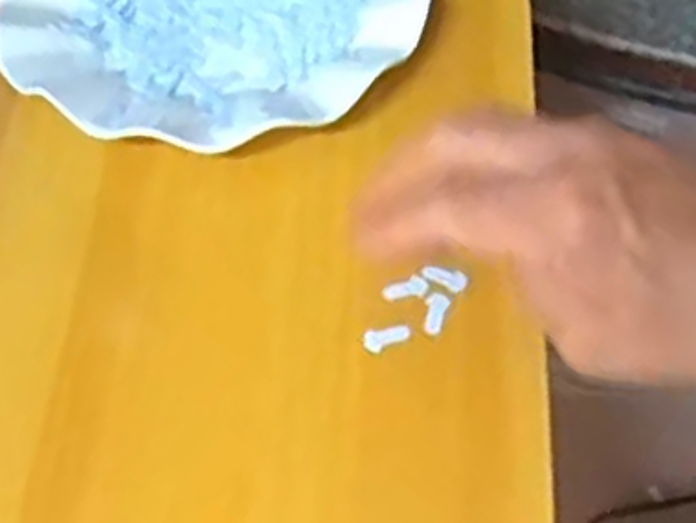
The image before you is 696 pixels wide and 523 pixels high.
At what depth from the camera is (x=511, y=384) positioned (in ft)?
1.372

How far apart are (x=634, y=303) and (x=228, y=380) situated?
0.145 m

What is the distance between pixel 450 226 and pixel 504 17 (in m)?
0.187

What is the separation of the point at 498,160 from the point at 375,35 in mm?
149

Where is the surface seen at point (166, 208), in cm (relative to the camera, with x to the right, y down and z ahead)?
(-7.0, -2.1, 45.7)

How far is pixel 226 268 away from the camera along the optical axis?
442mm

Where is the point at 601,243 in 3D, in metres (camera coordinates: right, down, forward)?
(0.071, -0.005, 0.338)

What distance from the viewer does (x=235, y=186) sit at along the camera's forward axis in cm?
46.6

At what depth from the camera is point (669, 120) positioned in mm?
1171

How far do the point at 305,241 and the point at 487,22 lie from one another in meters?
0.141

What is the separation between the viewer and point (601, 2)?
46.12 inches

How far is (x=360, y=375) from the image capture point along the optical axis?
41.8 centimetres

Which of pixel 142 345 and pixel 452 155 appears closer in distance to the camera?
pixel 452 155

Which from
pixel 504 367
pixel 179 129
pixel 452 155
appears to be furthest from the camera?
pixel 179 129

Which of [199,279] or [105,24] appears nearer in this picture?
[199,279]

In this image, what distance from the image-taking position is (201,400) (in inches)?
16.15

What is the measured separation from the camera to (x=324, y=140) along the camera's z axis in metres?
0.477

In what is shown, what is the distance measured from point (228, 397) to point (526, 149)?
13.4 cm

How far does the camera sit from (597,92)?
3.855 feet

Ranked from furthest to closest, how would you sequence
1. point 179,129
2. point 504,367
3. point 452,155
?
point 179,129, point 504,367, point 452,155

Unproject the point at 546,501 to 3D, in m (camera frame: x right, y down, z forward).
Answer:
(0.063, 0.077, 0.392)

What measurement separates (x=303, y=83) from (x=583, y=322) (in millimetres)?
185

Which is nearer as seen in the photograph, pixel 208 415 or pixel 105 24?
pixel 208 415
